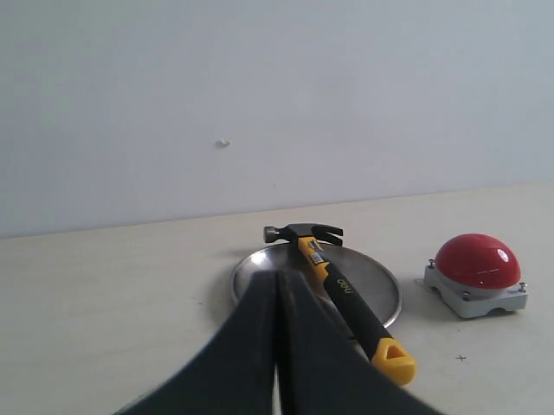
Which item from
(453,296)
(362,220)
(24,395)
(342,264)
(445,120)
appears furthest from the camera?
(445,120)

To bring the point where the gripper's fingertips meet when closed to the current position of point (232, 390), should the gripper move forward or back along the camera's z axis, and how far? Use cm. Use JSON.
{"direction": "back", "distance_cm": 5.6}

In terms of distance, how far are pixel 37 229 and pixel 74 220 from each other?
0.05 meters

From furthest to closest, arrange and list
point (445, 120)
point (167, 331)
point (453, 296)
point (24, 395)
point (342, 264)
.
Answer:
1. point (445, 120)
2. point (342, 264)
3. point (453, 296)
4. point (167, 331)
5. point (24, 395)

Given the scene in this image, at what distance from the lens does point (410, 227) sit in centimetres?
69.8

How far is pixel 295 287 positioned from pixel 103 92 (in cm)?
58.3

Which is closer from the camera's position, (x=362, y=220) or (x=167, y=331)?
(x=167, y=331)

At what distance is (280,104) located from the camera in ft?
2.26

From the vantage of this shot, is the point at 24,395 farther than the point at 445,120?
No

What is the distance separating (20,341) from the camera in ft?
1.40

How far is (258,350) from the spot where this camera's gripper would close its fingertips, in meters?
0.04

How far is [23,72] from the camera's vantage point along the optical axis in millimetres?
569

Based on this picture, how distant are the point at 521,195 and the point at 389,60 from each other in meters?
0.40

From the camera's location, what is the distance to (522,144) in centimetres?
87.3

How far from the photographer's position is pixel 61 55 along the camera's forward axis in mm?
575

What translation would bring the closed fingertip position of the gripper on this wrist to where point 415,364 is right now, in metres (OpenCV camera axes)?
(0.115, 0.116, 0.241)

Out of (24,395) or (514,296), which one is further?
(514,296)

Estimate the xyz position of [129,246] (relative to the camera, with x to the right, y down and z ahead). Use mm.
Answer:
(-210, 84, 617)

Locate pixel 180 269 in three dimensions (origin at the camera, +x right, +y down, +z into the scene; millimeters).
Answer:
(-125, 107, 562)

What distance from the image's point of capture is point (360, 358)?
0.248ft

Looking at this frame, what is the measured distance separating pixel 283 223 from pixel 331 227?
123 millimetres

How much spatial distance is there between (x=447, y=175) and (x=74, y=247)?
67.9 centimetres

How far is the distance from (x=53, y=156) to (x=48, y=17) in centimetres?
18.9

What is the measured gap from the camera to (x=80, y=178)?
2.106 feet

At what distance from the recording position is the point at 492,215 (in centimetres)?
75.5

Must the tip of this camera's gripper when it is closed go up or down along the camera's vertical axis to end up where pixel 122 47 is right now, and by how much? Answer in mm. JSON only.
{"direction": "up", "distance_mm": 226}

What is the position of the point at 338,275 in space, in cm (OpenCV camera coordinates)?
(7.1, 9.8, 48.1)
